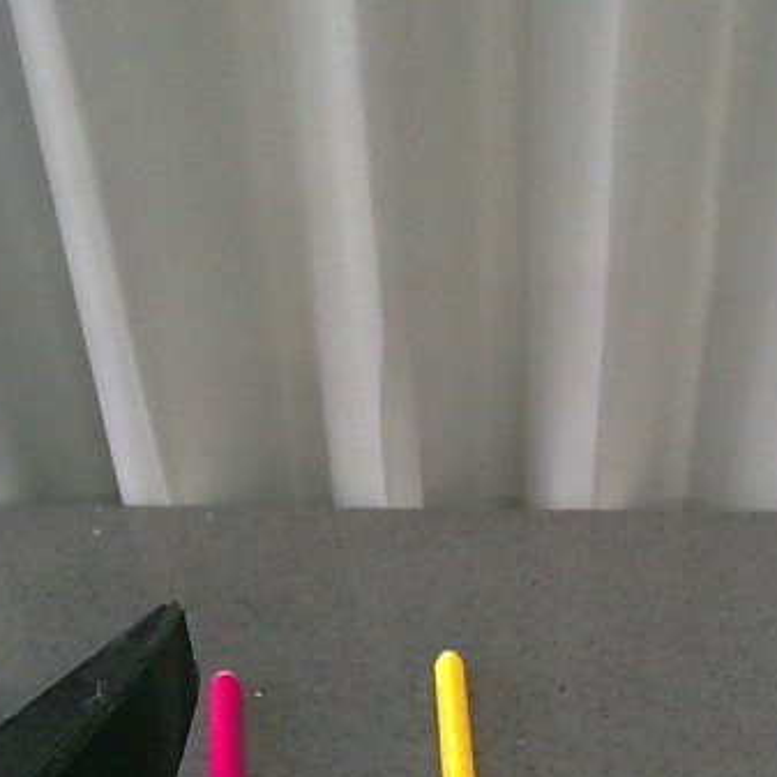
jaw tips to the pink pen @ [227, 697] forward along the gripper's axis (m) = 0.273
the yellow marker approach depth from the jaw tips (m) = 0.234
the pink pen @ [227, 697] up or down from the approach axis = down
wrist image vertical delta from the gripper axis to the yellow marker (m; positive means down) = 0.292
